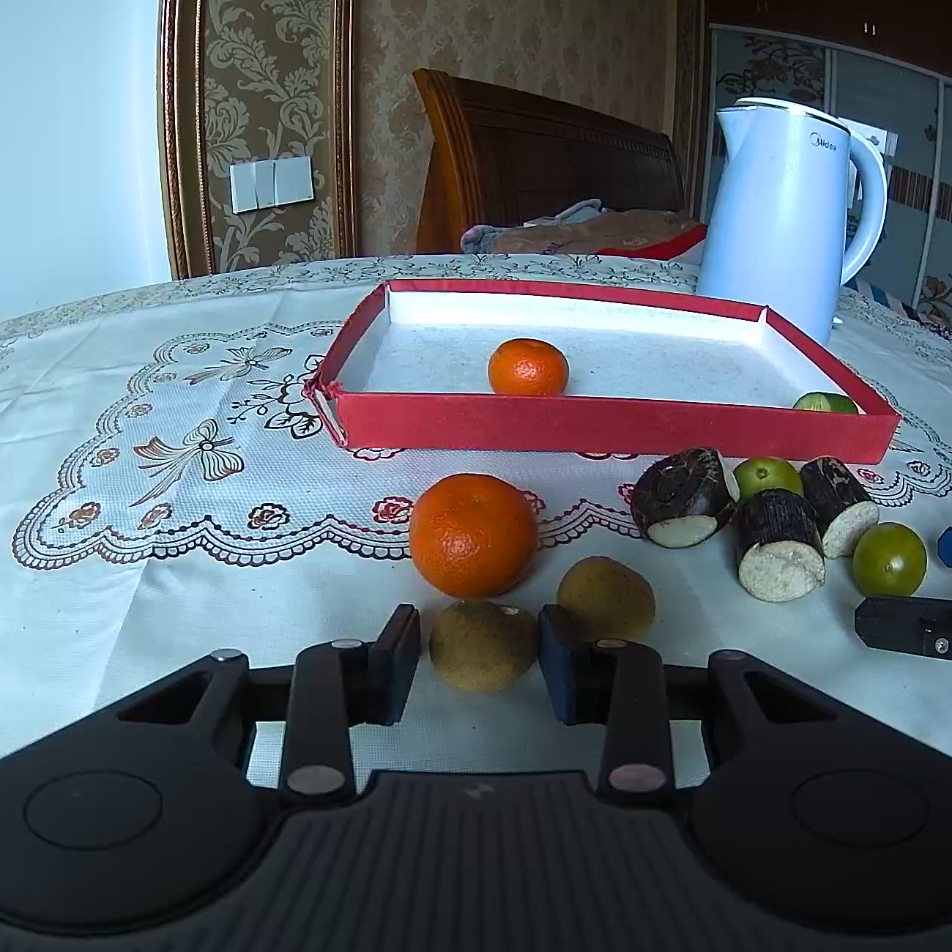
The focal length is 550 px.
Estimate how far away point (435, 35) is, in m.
1.02
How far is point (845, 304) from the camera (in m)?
0.64
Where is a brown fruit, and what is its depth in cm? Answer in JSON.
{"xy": [484, 645], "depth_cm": 14.2}
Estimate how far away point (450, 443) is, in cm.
25.8
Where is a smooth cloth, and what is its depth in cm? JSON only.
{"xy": [81, 411], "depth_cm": 29.6}
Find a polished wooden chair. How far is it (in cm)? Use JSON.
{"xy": [543, 162], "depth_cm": 139.3}
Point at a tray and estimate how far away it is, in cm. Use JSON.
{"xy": [616, 429], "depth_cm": 25.3}
